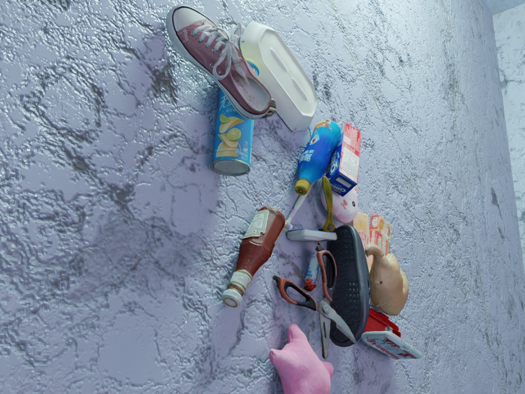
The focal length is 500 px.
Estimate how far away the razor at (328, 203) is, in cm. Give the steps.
Edge pixels: (328, 178), (328, 231)
True size across the line of sight: about 11.9 cm
Apparent size = 231 - 178 = 53 px
Distance = focal length * true size / apparent size = 500 * 11.9 / 53 = 112.3 cm
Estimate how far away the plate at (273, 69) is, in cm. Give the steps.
Edge pixels: (250, 22), (310, 124)
True size across the line of sight: about 26.1 cm
Apparent size = sqrt((310 - 250)^2 + (124 - 22)^2) = 118 px
Distance = focal length * true size / apparent size = 500 * 26.1 / 118 = 110.6 cm
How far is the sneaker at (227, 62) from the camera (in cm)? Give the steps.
Edge pixels: (172, 8), (275, 110)
True size across the line of sight: about 24.7 cm
Apparent size = sqrt((275 - 172)^2 + (110 - 8)^2) = 145 px
Distance = focal length * true size / apparent size = 500 * 24.7 / 145 = 85.2 cm
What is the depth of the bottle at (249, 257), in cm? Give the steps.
Edge pixels: (275, 208), (229, 306)
True size across the line of sight: about 19.3 cm
Apparent size = sqrt((275 - 229)^2 + (306 - 208)^2) = 108 px
Distance = focal length * true size / apparent size = 500 * 19.3 / 108 = 89.4 cm
